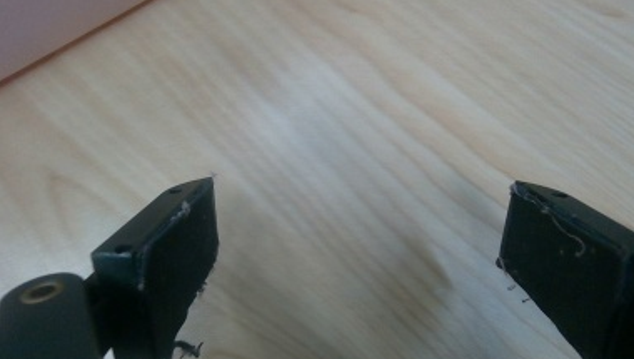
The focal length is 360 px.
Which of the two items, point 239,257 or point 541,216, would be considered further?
point 239,257

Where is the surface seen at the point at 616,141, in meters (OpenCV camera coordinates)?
(0.119, -0.015, 0.141)

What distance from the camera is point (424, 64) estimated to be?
0.147 m

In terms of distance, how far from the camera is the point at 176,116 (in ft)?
0.424

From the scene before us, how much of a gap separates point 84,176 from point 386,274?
0.335 ft

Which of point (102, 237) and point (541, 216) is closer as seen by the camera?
point (541, 216)

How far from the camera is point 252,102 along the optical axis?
134mm

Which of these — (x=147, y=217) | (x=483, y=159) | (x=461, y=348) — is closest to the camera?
(x=147, y=217)

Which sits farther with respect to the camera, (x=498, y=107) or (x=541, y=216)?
(x=498, y=107)

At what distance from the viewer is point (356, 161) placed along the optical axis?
5.05 inches

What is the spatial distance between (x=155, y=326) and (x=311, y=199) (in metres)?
0.065

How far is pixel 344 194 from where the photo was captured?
0.123 metres

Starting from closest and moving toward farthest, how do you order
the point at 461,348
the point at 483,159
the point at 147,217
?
the point at 147,217 → the point at 461,348 → the point at 483,159

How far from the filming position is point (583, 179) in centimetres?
13.3

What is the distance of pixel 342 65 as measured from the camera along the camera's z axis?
14.4 cm

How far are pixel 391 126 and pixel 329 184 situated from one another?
1.32 inches

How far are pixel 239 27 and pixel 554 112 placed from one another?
5.18 inches

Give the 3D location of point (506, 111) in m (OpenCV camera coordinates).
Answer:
(0.075, -0.027, 0.142)

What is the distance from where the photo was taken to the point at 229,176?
0.401 feet

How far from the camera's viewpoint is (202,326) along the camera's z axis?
10.4 centimetres

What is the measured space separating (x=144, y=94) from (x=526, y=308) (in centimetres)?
14.9

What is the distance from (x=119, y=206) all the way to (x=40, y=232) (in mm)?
23

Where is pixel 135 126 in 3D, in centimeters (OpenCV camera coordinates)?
(-6.3, -1.8, 12.6)
